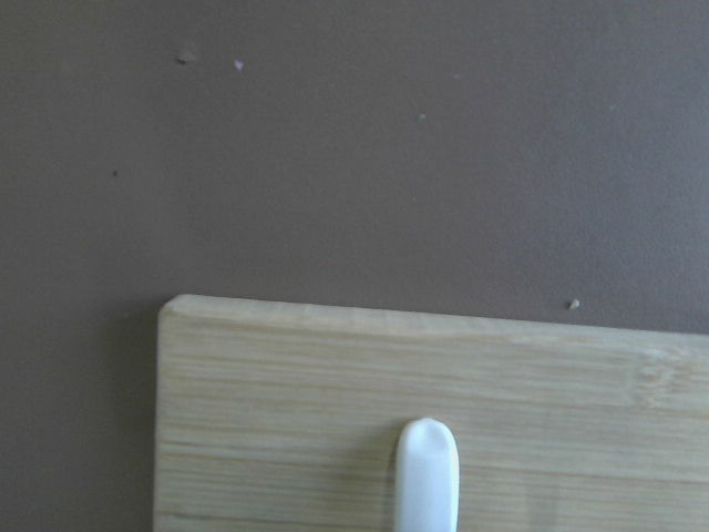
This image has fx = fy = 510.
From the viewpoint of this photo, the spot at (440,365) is 14.6 cm away.
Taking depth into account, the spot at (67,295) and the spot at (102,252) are 1.8 cm apart.
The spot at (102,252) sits 15.7 cm from the camera.
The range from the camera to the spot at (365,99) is 15.1 cm.
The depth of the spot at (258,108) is 15.1 cm.
